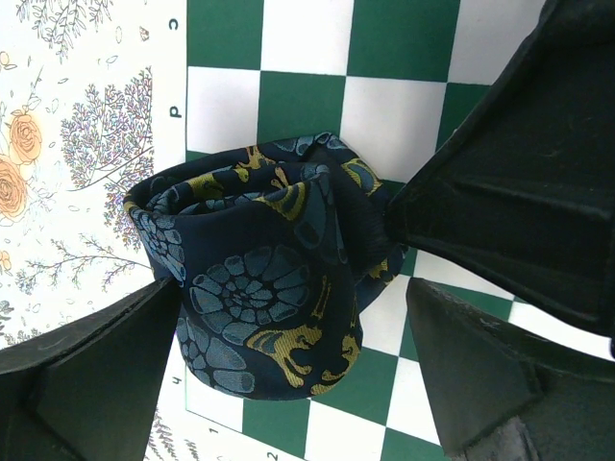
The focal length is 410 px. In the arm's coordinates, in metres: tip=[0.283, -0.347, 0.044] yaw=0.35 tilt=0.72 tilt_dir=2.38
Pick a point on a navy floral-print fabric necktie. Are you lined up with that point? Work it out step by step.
Navy floral-print fabric necktie: pixel (258, 221)
Spot straight below the gripper: (292, 286)
Offset right in the image ≈ 0.001 m
Offset up in the image ≈ 0.029 m
Image right, in the arm's axes = (cos(yaw), sin(yaw)) = (cos(0.35), sin(0.35)) = (0.939, 0.343)
Image up, in the arm's axes = (-sin(yaw), cos(yaw)) = (-0.343, 0.939)
Move = offset right · image right + offset up · image up = 0.001 · (0.939, 0.343) + 0.029 · (-0.343, 0.939) = (-0.009, 0.028) m
Target = tip + move = (0.283, -0.347) + (-0.009, 0.028) = (0.274, -0.319) m
Distance to move = √((-0.009)² + 0.028²) = 0.029 m
Lined up (within 0.02 m)? 0.029 ≥ 0.02, so no
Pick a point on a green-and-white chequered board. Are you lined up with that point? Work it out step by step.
Green-and-white chequered board: pixel (374, 71)
Spot straight below the gripper: (292, 286)
Offset right in the image ≈ 0.019 m
Offset up in the image ≈ 0.076 m
Image right, in the arm's axes = (cos(yaw), sin(yaw)) = (cos(0.35), sin(0.35)) = (0.939, 0.343)
Image up, in the arm's axes = (-sin(yaw), cos(yaw)) = (-0.343, 0.939)
Move = offset right · image right + offset up · image up = 0.019 · (0.939, 0.343) + 0.076 · (-0.343, 0.939) = (-0.008, 0.078) m
Target = tip + move = (0.283, -0.347) + (-0.008, 0.078) = (0.275, -0.269) m
Distance to move = √((-0.008)² + 0.078²) = 0.078 m
Lined up (within 0.02 m)? 0.078 ≥ 0.02, so no
